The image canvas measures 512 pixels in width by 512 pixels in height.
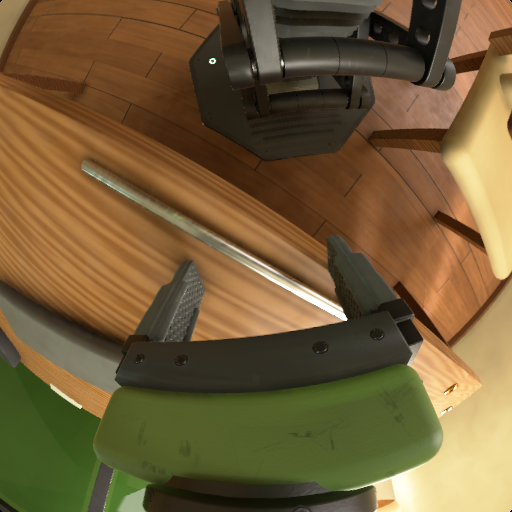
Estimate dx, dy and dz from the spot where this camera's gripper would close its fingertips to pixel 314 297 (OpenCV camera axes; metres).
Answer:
(0.040, 0.024, 0.003)

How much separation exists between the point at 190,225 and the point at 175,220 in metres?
0.010

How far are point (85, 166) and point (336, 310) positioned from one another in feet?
0.721

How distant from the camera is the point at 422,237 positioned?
35.94 inches

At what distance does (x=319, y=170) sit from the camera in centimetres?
80.0

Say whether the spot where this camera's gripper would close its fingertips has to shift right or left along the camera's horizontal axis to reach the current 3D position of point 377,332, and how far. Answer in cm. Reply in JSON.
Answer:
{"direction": "right", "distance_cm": 3.2}

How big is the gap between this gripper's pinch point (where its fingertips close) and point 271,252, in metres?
0.012

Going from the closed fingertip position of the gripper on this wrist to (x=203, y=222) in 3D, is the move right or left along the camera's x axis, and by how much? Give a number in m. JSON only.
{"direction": "left", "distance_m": 0.039}

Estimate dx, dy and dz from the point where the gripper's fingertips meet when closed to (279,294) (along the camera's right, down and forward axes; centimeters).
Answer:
(1.4, 2.3, 1.2)

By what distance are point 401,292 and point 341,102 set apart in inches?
40.65

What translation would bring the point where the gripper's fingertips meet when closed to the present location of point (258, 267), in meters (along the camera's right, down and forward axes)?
(-0.002, 0.001, -0.008)

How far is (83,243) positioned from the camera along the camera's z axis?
14.8 centimetres

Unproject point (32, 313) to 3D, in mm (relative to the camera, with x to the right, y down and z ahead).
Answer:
(-301, 77, 173)

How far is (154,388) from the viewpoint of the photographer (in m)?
0.054

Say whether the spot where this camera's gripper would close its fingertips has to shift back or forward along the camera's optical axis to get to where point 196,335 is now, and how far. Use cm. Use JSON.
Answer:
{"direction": "forward", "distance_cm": 3.8}

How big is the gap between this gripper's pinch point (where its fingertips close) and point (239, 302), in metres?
0.039

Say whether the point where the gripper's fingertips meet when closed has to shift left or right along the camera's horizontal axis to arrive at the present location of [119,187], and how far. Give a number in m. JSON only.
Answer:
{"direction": "left", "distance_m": 0.095}

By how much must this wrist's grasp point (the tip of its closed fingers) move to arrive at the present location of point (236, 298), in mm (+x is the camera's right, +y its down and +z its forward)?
(-19, 27, 15)

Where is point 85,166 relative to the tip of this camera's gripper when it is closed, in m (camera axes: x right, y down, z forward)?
(-0.125, -0.070, -0.042)

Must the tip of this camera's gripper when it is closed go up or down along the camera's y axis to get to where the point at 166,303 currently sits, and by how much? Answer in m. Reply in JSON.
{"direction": "down", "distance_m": 0.019}
